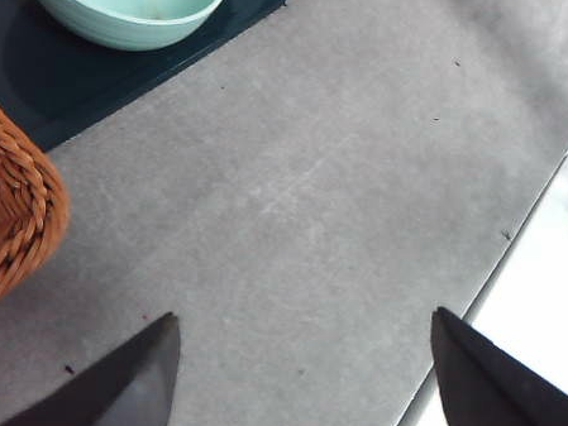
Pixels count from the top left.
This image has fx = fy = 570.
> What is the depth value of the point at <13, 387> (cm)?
27.4cm
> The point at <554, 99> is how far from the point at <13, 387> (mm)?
505mm
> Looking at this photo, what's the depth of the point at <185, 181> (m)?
0.349m
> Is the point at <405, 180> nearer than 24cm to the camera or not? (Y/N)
N
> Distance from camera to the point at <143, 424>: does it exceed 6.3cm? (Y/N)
Y
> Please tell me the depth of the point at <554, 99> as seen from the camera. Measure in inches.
21.3in
